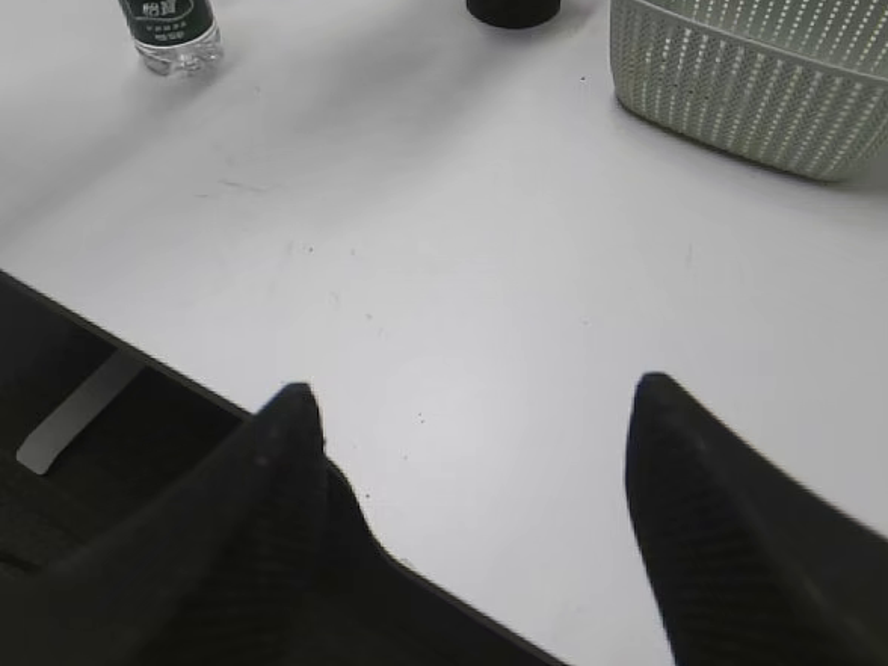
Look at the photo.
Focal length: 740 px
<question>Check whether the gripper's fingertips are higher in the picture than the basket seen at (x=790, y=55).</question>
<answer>No.</answer>
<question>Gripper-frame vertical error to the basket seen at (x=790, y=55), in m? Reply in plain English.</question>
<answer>Move 0.013 m up.</answer>
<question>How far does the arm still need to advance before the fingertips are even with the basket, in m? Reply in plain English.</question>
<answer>The basket: 0.321 m.</answer>
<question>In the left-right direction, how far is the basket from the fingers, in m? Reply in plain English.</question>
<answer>Around 0.178 m right.</answer>
